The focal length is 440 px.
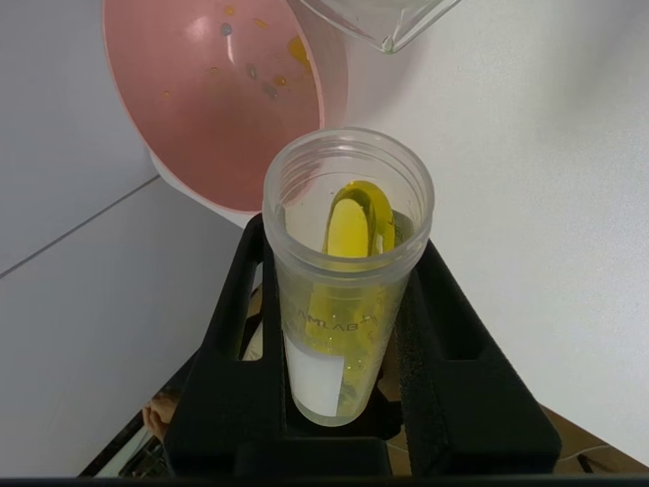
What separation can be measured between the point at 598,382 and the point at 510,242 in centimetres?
11.7

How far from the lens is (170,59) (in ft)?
0.888

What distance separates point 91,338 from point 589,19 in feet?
1.620

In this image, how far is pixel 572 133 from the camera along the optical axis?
0.734ft

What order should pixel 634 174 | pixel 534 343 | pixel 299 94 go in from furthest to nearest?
pixel 534 343 > pixel 299 94 > pixel 634 174

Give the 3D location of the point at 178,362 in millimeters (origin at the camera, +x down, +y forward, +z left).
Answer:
(185, 672, 228)

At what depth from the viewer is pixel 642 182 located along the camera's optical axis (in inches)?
8.70

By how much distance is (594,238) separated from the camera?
0.248 m

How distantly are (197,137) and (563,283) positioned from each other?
247 millimetres

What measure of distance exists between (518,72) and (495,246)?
0.350 feet

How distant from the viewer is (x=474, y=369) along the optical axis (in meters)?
0.076

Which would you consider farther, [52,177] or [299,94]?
[52,177]

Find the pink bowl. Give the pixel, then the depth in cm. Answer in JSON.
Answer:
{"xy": [211, 107], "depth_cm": 29.2}

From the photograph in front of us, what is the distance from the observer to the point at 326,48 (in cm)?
19.8

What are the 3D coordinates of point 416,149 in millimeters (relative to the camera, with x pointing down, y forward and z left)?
(-57, 272, -56)

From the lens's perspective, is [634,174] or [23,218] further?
[23,218]

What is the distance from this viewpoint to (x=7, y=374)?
372 mm

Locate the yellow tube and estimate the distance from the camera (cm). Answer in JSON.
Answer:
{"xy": [347, 271], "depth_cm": 9.1}

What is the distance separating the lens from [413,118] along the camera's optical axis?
0.262 meters
